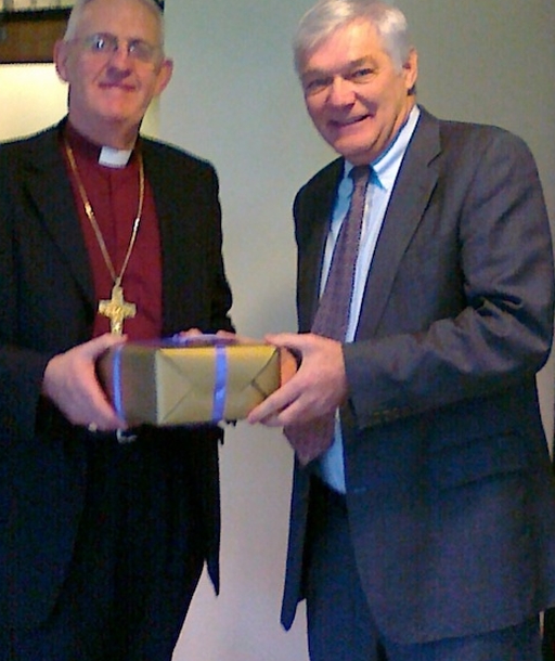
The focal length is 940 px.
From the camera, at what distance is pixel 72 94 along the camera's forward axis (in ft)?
5.34

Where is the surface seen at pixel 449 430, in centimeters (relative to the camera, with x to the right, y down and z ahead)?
(26, 15, 141)

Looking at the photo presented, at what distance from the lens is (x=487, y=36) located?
234cm

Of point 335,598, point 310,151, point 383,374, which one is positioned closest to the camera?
point 383,374

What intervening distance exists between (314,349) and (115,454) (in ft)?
1.45

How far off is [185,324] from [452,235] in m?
0.49

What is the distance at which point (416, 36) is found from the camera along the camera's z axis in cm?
216

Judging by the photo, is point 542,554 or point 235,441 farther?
point 235,441

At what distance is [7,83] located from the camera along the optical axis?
3848 mm

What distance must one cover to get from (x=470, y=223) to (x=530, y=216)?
0.29ft

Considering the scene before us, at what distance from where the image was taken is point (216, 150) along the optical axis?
239 cm

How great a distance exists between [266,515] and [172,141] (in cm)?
99

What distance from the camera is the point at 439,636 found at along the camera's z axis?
54.6 inches

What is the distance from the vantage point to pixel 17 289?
1514 mm

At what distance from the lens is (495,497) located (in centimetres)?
140

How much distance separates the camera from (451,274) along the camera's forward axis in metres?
1.41

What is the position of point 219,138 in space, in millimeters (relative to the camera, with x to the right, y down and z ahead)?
(-147, -488, 2387)

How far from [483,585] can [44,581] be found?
68 centimetres

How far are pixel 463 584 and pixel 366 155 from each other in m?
0.68

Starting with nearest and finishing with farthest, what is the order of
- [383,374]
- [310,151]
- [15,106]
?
[383,374], [310,151], [15,106]

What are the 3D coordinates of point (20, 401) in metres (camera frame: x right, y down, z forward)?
(-0.39, 0.11, 1.41)

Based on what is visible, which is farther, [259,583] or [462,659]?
[259,583]
